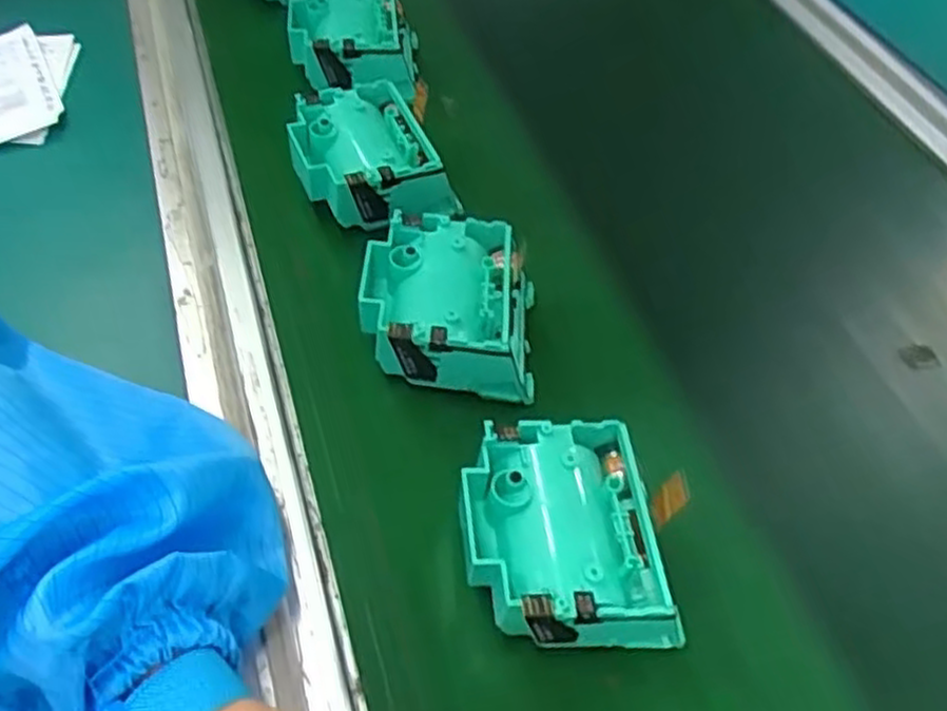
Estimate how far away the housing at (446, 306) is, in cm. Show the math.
Edge pixels: (449, 215), (449, 391)
Actual span ≈ 7.9 cm
Span in the image = 391 − 215 = 176 px
Focal length ≈ 810 px
Depth = focal length × actual span ÷ span in the image = 810 × 7.9 ÷ 176 = 36.4 cm
